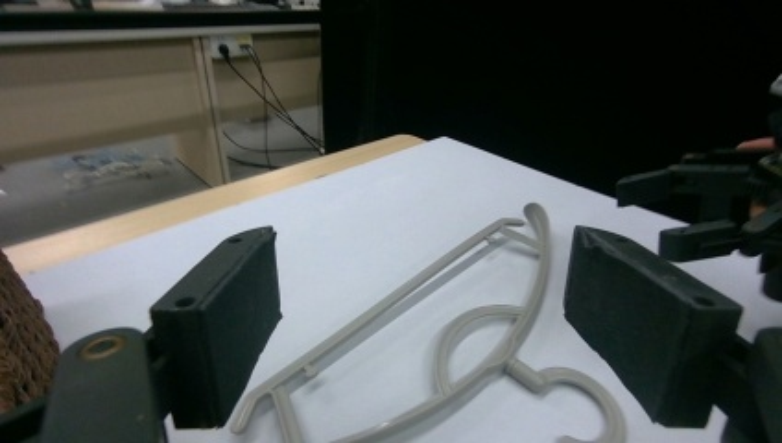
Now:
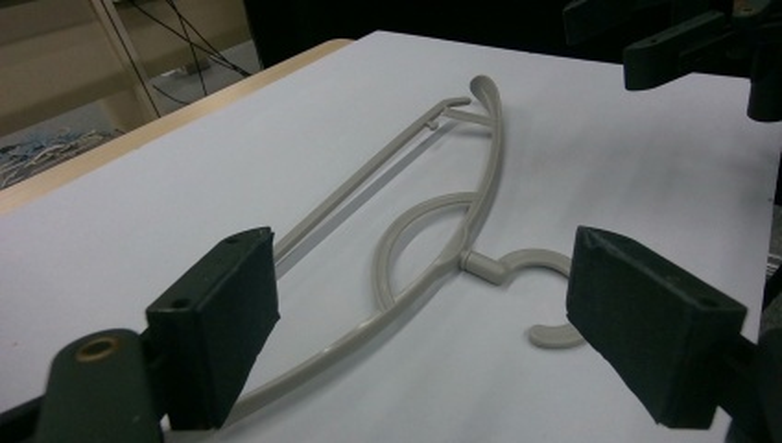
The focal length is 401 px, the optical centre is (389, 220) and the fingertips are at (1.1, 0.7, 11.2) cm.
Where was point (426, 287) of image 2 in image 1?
[477, 382]
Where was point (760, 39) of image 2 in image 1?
[762, 249]
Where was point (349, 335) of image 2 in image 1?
[408, 413]
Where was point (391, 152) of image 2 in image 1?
[456, 258]
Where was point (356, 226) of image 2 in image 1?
[420, 315]
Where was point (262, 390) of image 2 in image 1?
out of view
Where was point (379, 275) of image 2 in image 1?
[439, 362]
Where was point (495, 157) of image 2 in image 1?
[541, 278]
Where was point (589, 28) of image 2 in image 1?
[635, 198]
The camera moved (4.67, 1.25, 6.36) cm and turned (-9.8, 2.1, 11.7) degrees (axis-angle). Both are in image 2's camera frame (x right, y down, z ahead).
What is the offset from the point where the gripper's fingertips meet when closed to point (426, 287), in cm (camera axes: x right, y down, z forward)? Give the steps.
Match in image 1: (477, 382)
Lens distortion: small
Corrected for the turn = (477, 382) rotated by (9.8, -2.1, -11.7) degrees = (480, 288)
Shift in x = 480 − 426 = 54 px
Pixels from centre = 480 − 389 = 91 px
Depth = (focal length × move right − pixels from centre × move ahead) ÷ shift = (401 × 4.67 − 91 × 6.36) ÷ 54 = (1872.67 − 578.76) ÷ 54 = 1293.91 ÷ 54 = 24.0 cm
Right of the camera = (x − centre x) × depth ÷ focal length = (426 − 389) × 24.0 ÷ 401 = 2.2 cm
Down from the camera = (y − centre y) × depth ÷ focal length = (287 − 220) × 24.0 ÷ 401 = 4.0 cm
From the fingertips = (right, down, depth) − fingertips = (2.2, 4.0, 24.0) − (1.1, 0.7, 11.2) = (1.1, 3.3, 12.8) cm
Between the fingers? no
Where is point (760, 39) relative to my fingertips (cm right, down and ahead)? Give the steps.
Match in image 1: (762, 249)
Lens distortion: small
Corrected for the turn = (762, 249) rotated by (9.8, -2.1, -11.7) degrees = (733, 107)
Shift in y = 107 − 39 = 68 px
Pixels from centre = 107 − 220 = -113 px
Depth = (focal length × move down − pixels from centre × move ahead) ÷ shift = (401 × 1.25 − (-113) × 6.36) ÷ 68 = (501.25 − (-718.68)) ÷ 68 = 1219.93 ÷ 68 = 17.9 cm
Right of the camera = (x − centre x) × depth ÷ focal length = (760 − 389) × 17.9 ÷ 401 = 16.6 cm
Down from the camera = (y − centre y) × depth ÷ focal length = (39 − 220) × 17.9 ÷ 401 = -8.1 cm
From the fingertips = (right, down, depth) − fingertips = (16.6, -8.1, 17.9) − (1.1, 0.7, 11.2) = (15.5, -8.8, 6.7) cm
Between the fingers? no
